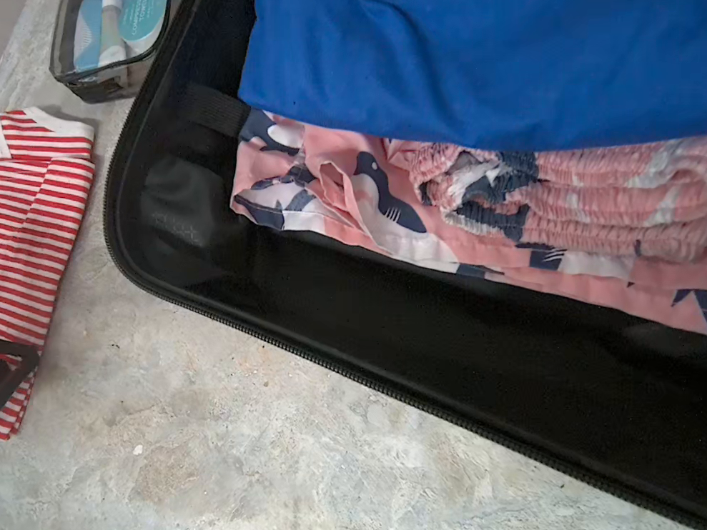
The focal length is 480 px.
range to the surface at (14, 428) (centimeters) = 39.2
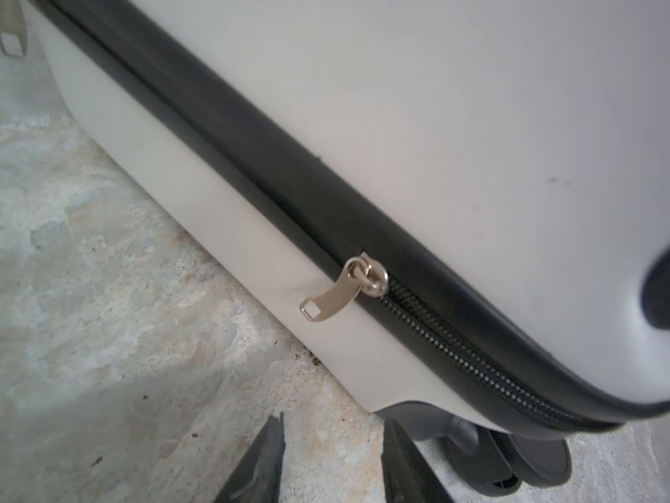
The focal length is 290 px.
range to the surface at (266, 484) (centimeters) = 6.2
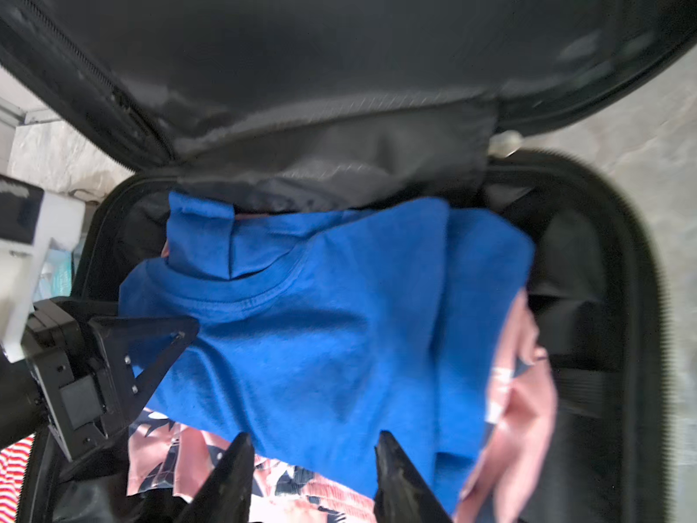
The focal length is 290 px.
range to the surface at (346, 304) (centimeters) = 18.8
